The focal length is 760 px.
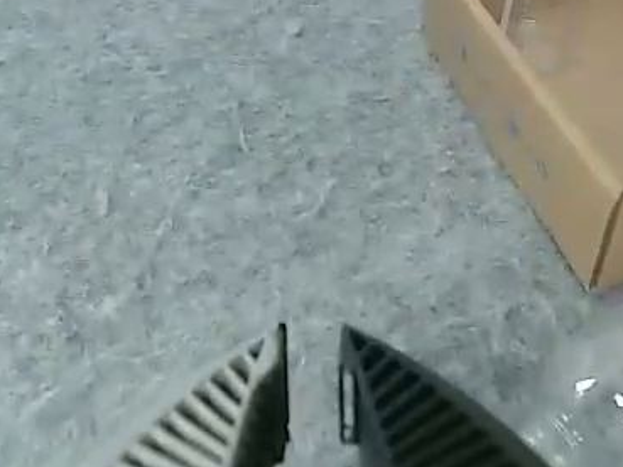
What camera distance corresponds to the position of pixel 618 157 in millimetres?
322

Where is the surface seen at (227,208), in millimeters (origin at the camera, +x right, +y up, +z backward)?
(-35, 11, -319)

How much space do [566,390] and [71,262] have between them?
194mm

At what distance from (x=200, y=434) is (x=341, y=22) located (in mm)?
325

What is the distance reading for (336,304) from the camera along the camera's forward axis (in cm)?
28.3

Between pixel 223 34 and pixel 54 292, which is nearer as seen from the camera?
pixel 54 292

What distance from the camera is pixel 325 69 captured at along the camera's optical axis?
14.63 inches

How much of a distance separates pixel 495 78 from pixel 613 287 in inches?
3.77

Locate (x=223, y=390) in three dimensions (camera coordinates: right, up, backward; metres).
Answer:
(-0.013, -0.023, -0.112)

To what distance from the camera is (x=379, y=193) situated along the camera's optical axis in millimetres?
312

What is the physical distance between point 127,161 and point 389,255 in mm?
129

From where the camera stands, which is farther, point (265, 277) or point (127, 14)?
point (127, 14)

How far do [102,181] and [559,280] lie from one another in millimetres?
196

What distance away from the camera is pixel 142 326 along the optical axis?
286 mm

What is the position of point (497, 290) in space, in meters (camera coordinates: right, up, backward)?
(0.069, -0.021, -0.278)

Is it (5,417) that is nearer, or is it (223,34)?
(5,417)

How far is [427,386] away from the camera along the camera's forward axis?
0.371ft

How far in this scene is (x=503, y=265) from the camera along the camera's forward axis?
0.283 m

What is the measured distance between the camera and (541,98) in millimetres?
270

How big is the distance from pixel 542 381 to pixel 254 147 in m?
0.162

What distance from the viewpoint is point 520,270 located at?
0.281 m
